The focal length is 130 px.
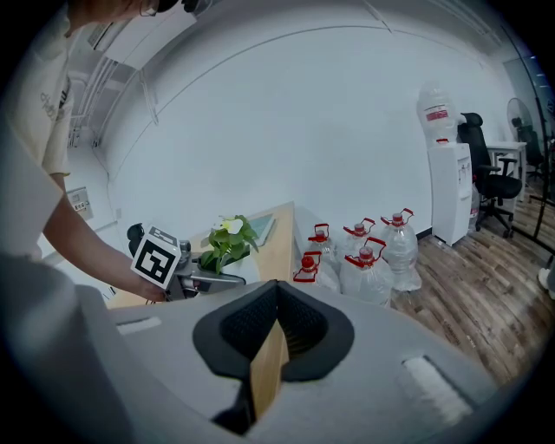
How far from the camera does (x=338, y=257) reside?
724mm

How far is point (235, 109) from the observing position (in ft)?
2.531

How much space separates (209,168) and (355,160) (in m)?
1.079

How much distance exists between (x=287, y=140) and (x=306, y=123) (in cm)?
17.5

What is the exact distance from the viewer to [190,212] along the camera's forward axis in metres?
1.099

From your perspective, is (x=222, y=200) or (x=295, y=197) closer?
(x=295, y=197)

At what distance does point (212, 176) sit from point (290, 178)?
614mm

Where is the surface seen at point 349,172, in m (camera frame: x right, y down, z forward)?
(0.486, -0.323, 0.803)

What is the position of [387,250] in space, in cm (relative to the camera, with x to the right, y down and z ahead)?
(65.1, 18.3, 64.6)

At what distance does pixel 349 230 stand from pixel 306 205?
1.100 ft

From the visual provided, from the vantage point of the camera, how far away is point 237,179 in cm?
93.9

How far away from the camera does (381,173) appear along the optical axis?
76.4 centimetres

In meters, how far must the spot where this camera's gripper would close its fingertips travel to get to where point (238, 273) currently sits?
0.134

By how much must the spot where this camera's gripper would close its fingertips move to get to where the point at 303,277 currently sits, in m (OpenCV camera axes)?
(0.132, 0.228, 0.500)

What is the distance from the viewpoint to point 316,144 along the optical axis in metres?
0.783

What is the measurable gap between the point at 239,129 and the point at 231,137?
8.6 centimetres

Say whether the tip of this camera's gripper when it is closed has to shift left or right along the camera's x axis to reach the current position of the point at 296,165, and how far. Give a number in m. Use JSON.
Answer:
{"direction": "right", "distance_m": 0.128}

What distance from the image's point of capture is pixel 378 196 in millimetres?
811

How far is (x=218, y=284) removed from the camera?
19.0 cm

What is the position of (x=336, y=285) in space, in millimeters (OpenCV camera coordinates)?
(298, 337, 597)

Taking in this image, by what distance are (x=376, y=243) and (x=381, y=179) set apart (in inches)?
21.06

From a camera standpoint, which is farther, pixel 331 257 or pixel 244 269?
pixel 331 257

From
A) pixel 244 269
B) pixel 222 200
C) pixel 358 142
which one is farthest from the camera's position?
pixel 222 200

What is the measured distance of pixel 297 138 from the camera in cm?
78.9

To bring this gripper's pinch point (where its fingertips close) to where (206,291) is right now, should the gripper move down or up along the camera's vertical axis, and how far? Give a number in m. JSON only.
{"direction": "down", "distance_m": 0.065}

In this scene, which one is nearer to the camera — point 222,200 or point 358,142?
point 358,142

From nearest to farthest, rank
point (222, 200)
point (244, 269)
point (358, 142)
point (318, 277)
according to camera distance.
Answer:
point (244, 269) → point (318, 277) → point (358, 142) → point (222, 200)
